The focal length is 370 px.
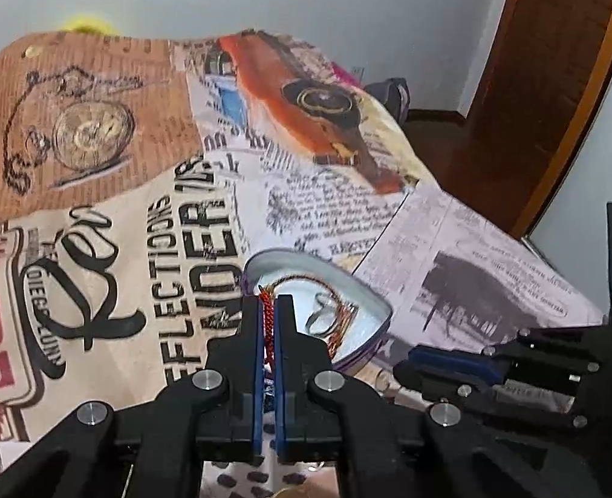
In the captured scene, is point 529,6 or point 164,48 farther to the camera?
point 529,6

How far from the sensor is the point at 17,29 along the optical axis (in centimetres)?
84.2

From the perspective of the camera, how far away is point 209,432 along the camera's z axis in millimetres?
70

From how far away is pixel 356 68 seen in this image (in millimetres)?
1621

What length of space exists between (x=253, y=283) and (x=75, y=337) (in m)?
0.129

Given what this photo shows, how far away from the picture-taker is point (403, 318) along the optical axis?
263 mm

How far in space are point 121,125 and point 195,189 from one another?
0.247 m

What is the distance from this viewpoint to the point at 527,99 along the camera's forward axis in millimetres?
1594

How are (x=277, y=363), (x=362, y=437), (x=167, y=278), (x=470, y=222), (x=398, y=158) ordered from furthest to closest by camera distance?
1. (x=398, y=158)
2. (x=470, y=222)
3. (x=167, y=278)
4. (x=277, y=363)
5. (x=362, y=437)

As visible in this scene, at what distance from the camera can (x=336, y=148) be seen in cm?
61.6

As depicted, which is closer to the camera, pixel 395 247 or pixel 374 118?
pixel 395 247

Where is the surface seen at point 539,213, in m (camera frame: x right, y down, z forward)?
(0.838, -0.103, 1.138)

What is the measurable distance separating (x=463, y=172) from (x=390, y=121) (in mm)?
1224

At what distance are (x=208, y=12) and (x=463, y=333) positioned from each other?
4.561ft

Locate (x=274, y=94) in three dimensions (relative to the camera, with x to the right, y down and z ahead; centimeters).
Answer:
(-5.5, -28.8, 65.3)

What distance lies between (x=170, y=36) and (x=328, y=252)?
4.196 feet

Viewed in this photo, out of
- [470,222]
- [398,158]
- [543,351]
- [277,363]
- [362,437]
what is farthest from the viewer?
[398,158]

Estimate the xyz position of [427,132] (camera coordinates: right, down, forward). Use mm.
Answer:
(700, -642, 1963)

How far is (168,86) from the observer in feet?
1.708

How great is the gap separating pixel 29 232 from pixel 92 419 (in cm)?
38.3

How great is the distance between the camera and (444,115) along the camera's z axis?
81.83 inches

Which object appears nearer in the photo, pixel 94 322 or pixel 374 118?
pixel 94 322

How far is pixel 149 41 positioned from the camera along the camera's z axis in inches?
25.86
